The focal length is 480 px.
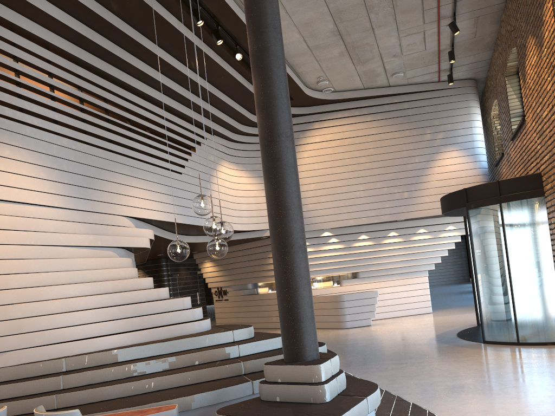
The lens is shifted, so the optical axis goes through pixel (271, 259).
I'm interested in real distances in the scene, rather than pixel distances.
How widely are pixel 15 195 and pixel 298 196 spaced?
142 inches

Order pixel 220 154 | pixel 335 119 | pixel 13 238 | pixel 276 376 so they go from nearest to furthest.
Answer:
pixel 276 376 → pixel 13 238 → pixel 220 154 → pixel 335 119

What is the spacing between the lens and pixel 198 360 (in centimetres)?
626

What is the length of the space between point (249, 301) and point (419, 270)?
5.33 meters

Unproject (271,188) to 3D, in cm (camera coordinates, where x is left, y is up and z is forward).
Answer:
(1, 73, 493)

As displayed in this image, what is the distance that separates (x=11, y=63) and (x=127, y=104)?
7.99 ft

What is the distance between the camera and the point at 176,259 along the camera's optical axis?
3.62 meters

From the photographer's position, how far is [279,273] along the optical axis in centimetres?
491

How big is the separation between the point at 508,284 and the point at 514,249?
59 centimetres

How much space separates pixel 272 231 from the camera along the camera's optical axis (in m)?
4.95

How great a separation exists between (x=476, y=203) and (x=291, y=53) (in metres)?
4.81

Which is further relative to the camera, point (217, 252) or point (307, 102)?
point (307, 102)

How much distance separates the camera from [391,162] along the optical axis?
12.6 m

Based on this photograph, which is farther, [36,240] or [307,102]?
[307,102]

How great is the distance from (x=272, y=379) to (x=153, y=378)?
5.67 feet

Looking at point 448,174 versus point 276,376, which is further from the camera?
point 448,174

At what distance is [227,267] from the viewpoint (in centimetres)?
1577

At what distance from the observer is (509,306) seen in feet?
26.3

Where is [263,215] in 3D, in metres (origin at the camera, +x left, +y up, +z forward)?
(0.24, 1.20, 12.90)

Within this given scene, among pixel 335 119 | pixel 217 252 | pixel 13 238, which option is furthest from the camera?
pixel 335 119

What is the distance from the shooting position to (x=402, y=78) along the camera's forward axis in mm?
11906

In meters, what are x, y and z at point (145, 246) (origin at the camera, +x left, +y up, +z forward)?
(2.19, 0.23, 8.27)

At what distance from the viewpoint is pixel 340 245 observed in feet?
43.8
